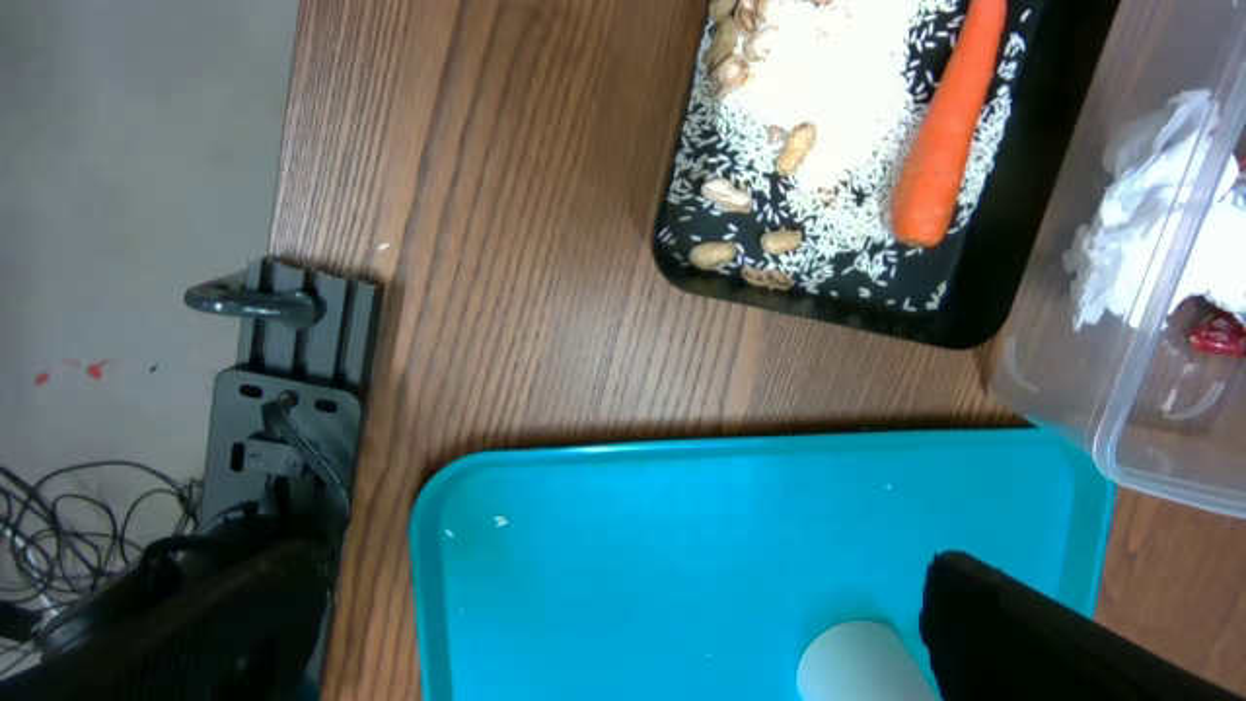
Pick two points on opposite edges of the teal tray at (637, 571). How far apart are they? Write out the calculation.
Real span: about 41.6 cm
Opposite edges: (415, 583), (1102, 556)
Span in the image = sqrt((1102 - 415)^2 + (583 - 556)^2) = 688 px
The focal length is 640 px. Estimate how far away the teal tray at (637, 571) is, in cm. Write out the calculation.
Depth = focal length * real span / span in the image = 640 * 41.6 / 688 = 38.7 cm
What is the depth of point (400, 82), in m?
0.30
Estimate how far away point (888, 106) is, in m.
0.32
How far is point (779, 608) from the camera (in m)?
0.39
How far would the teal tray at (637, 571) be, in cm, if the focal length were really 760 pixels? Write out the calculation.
Depth = focal length * real span / span in the image = 760 * 41.6 / 688 = 46.0 cm
